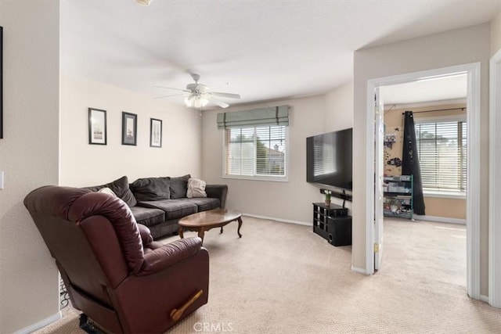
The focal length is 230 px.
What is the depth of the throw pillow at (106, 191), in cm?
321.3
